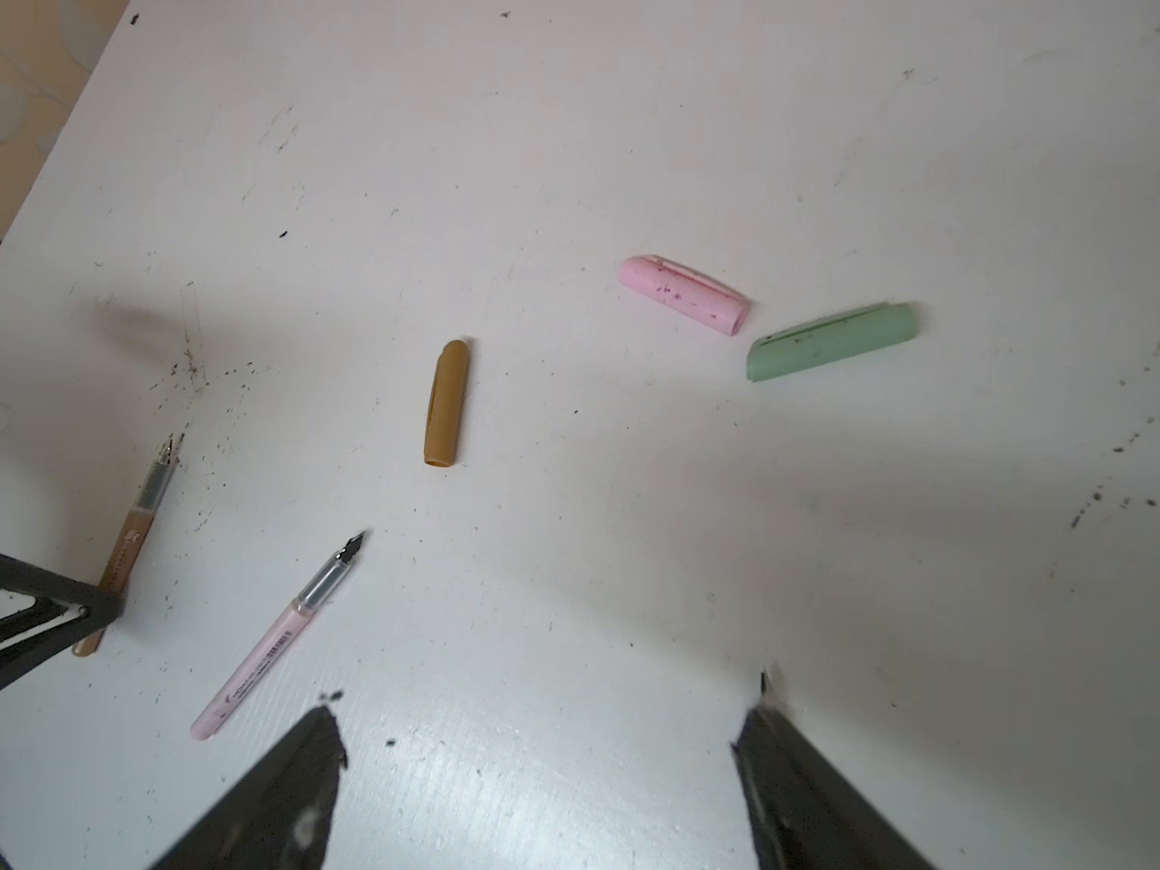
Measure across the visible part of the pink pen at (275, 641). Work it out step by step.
Real size ~ 12.4 cm
Edge pixels: (196, 739), (364, 532)
Size in the image = sqrt((364 - 196)**2 + (739 - 532)**2) = 267 px
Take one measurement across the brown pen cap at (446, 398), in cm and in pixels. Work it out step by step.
Real size ~ 5.9 cm
Edge pixels: (437, 466), (455, 340)
Size in the image = sqrt((455 - 437)**2 + (466 - 340)**2) = 127 px
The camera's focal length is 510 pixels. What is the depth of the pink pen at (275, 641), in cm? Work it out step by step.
Depth = focal length * real size / size in the image = 510 * 12.4 / 267 = 23.7 cm
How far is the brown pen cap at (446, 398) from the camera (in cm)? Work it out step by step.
Depth = focal length * real size / size in the image = 510 * 5.9 / 127 = 23.7 cm
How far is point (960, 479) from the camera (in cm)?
17.6
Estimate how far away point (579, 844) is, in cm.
18.7
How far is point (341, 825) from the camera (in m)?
0.22
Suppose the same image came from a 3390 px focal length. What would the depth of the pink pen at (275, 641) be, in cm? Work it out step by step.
Depth = focal length * real size / size in the image = 3390 * 12.4 / 267 = 157.4 cm
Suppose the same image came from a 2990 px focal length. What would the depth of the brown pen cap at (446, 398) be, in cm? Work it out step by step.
Depth = focal length * real size / size in the image = 2990 * 5.9 / 127 = 138.9 cm
